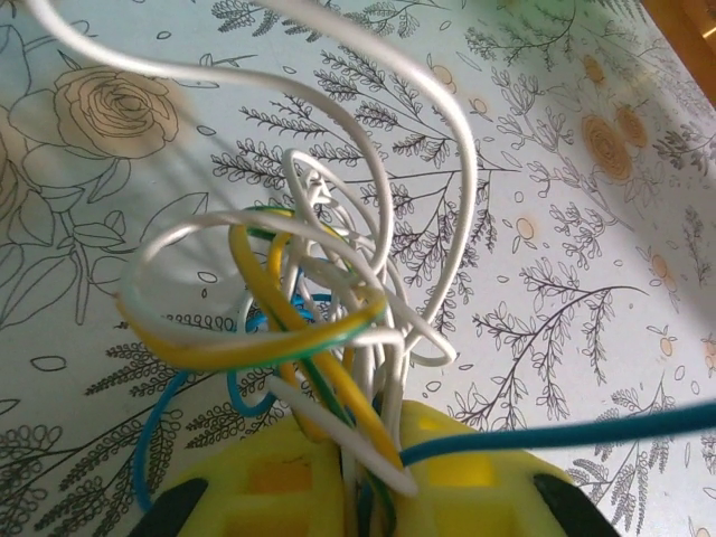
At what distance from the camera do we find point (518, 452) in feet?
0.227

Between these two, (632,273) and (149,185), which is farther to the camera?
(632,273)

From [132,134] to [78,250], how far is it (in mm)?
32

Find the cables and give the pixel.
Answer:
[313,323]

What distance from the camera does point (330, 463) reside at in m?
0.069

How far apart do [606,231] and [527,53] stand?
0.316 ft

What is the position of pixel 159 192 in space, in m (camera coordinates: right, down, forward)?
(-0.048, -0.018, 0.103)

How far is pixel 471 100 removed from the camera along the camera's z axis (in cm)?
17.8

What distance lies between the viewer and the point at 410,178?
5.72 inches

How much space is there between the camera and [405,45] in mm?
167

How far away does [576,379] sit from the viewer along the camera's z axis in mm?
154

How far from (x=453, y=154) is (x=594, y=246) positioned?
79 millimetres

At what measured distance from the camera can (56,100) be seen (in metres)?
0.098

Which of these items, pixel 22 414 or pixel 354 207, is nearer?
pixel 22 414

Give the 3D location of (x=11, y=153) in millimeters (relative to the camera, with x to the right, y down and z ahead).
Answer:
(-73, -24, 90)

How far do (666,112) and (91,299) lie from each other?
0.335 meters

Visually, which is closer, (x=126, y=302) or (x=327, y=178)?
(x=126, y=302)

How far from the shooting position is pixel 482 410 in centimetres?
12.9
